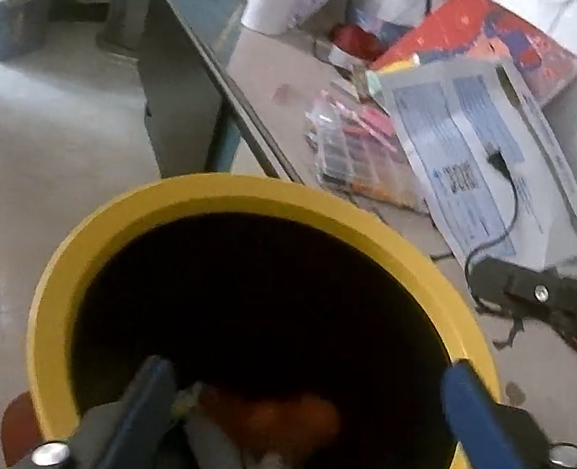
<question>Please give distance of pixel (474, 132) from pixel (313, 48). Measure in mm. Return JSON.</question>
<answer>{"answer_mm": 450}</answer>
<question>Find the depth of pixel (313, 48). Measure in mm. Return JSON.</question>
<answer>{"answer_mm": 874}</answer>
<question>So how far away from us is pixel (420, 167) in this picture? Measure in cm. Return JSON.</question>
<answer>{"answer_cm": 54.8}</answer>
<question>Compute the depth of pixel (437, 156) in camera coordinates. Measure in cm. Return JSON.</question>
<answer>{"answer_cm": 55.2}</answer>
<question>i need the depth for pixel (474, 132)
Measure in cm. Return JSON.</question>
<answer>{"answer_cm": 55.9}</answer>
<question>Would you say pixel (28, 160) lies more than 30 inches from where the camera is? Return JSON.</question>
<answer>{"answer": true}</answer>
